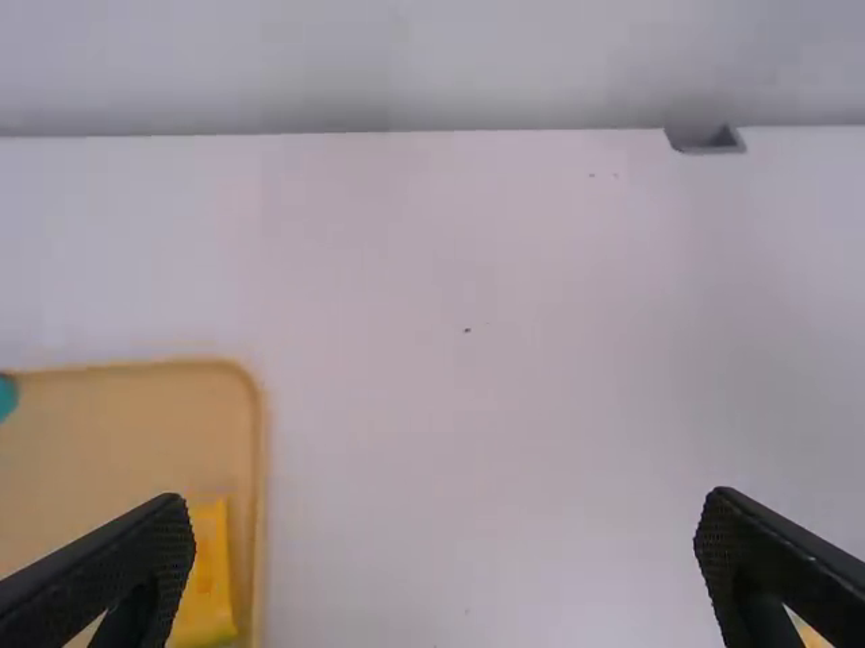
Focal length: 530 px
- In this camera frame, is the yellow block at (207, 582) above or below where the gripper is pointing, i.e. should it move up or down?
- Down
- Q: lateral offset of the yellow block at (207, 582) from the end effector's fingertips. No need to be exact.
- Left: 103 mm
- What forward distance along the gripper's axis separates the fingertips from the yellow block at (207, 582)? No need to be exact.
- Around 84 mm
